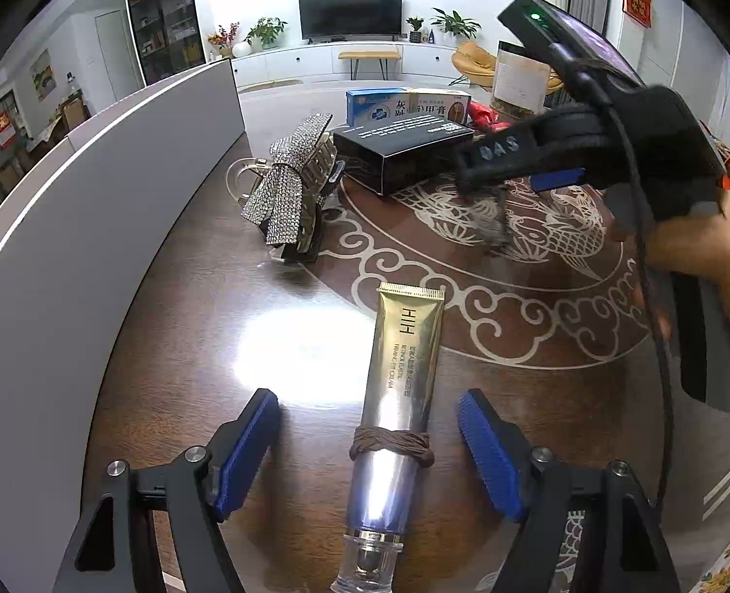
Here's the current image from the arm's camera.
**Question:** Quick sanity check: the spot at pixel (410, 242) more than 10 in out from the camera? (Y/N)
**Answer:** N.

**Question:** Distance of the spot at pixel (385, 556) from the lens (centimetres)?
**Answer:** 7.2 cm.

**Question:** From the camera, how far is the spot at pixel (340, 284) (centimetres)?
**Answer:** 16.1 cm.

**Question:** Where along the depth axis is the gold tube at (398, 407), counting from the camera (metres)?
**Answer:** 0.106 m.

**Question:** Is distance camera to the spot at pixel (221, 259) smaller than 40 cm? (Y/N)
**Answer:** Y.

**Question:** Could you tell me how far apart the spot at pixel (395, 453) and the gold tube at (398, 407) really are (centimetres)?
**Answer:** 1.8 cm.

